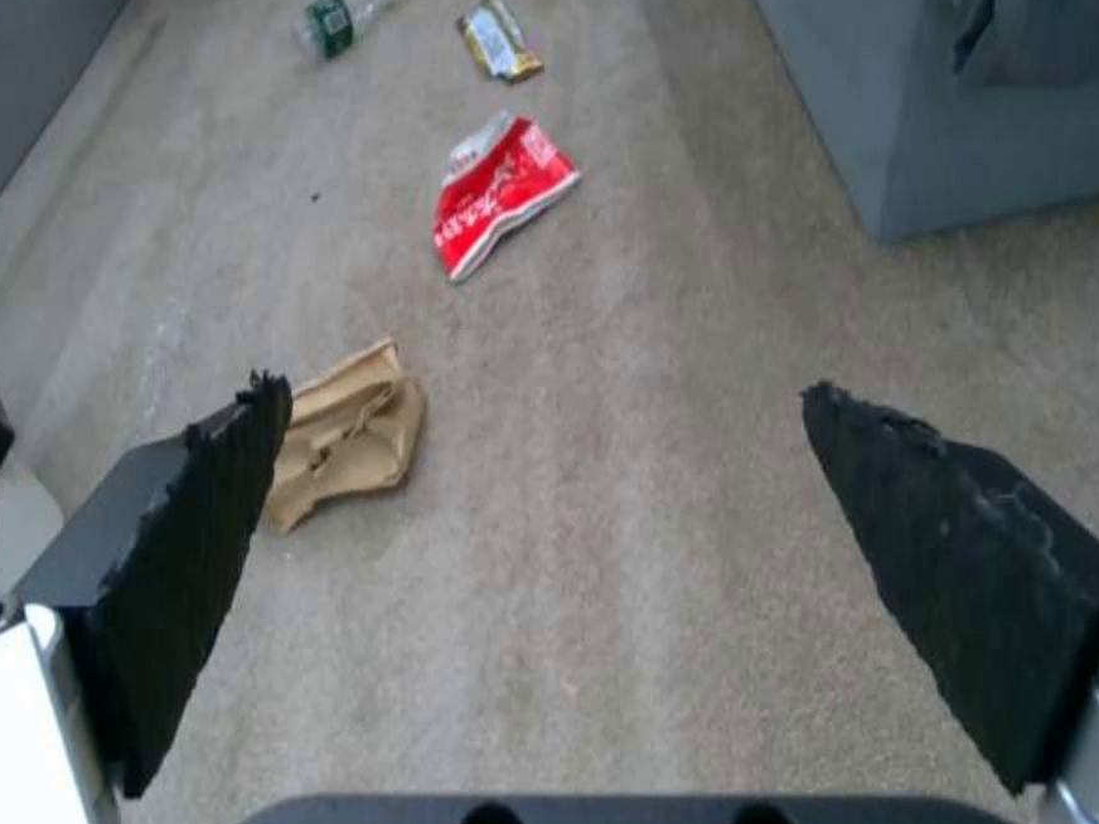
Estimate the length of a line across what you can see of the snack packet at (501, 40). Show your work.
Physical size ≈ 7.2 cm
Endpoints: (474, 58), (520, 29)
Apparent size = √((520 − 474)² + (58 − 29)²) = 54 px
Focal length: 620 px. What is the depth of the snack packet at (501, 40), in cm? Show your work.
Depth = focal length × physical size ÷ apparent size = 620 × 7.2 ÷ 54 = 82.7 cm
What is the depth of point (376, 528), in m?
0.505
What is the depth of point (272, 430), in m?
0.110
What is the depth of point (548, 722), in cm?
39.3
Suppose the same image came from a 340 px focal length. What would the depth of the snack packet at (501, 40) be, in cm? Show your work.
Depth = focal length × physical size ÷ apparent size = 340 × 7.2 ÷ 54 = 45.3 cm
